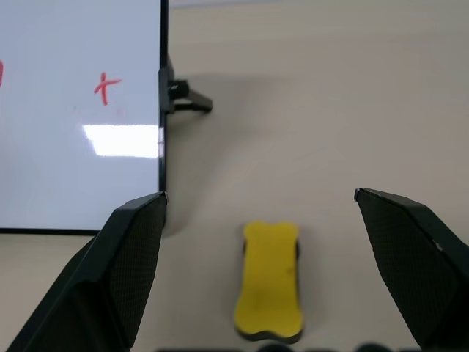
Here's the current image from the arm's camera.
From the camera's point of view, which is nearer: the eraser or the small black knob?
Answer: the eraser
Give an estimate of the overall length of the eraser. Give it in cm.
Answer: 7.5 cm
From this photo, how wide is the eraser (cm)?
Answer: 3.7 cm
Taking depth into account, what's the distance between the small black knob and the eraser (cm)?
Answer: 14.9 cm
